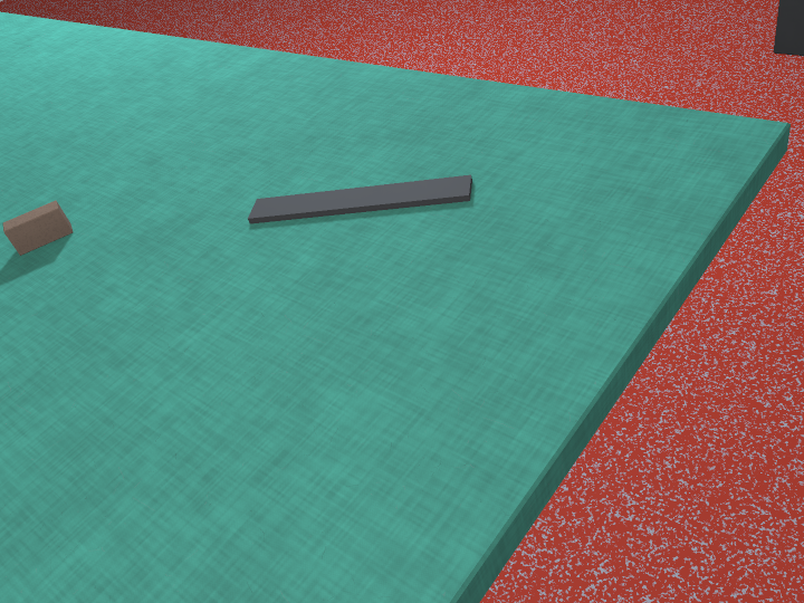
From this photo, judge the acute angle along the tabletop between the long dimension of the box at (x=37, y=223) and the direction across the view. 27 deg
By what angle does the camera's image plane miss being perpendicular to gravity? 50 deg
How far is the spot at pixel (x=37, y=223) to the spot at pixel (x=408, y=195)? 0.368 meters
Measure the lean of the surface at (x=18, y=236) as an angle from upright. 0 deg
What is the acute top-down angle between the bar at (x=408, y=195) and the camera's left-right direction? 8 deg
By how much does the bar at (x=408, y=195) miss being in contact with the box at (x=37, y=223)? 0.197 meters
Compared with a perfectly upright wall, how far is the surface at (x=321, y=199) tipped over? 90 deg
